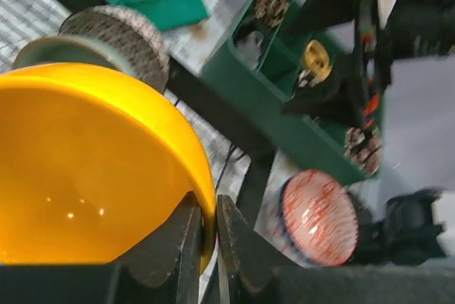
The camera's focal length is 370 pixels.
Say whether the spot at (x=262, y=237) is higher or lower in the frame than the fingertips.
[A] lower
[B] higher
A

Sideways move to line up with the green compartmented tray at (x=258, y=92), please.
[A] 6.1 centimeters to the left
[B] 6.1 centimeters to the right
B

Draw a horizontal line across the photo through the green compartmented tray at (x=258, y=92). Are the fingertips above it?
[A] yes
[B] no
B

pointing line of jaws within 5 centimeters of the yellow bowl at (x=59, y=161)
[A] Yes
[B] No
B

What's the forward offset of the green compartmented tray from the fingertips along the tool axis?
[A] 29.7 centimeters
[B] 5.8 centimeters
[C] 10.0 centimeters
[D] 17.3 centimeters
A

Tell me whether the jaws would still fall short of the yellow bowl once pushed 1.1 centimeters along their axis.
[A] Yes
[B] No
A

